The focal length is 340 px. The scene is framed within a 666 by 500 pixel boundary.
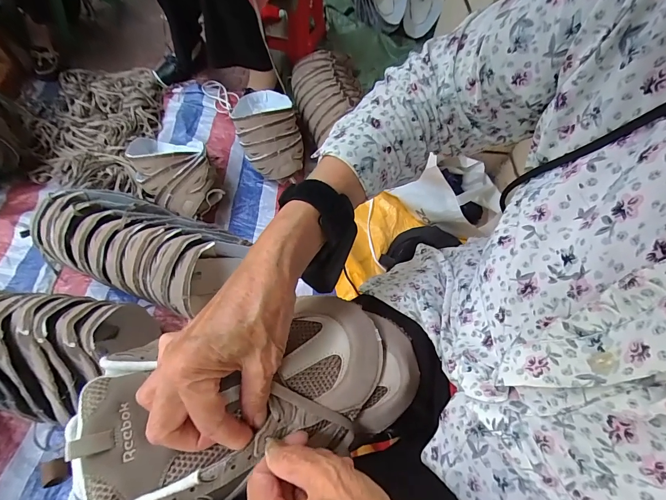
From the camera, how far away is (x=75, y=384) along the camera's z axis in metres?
0.580

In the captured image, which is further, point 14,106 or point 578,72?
point 14,106

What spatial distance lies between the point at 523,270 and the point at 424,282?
0.133m

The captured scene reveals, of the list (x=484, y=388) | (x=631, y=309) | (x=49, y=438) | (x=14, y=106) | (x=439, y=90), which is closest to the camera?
(x=631, y=309)

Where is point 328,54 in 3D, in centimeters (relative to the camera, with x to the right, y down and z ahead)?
(-1.6, -66.7, 115.2)

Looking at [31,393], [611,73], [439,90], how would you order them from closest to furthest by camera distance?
1. [611,73]
2. [439,90]
3. [31,393]

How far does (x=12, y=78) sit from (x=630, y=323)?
1.692m

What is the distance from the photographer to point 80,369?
57.9 cm

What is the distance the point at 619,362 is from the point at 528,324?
54 mm

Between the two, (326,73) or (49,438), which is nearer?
(49,438)

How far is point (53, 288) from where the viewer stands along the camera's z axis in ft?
2.645

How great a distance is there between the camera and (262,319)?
0.209 metres

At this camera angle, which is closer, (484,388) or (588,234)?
(588,234)

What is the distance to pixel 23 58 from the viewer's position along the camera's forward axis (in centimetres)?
116.3

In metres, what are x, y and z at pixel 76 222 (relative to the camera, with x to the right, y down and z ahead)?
(-0.563, -0.060, 0.738)

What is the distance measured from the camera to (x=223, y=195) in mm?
913

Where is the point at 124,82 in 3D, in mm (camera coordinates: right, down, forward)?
(-711, -570, 1147)

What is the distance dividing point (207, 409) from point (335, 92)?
1012 mm

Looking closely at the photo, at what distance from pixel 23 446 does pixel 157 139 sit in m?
0.847

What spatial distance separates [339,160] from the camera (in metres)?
0.258

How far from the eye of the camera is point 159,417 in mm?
214

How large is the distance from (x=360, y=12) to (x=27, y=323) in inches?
74.01

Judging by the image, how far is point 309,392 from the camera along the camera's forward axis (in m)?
0.267
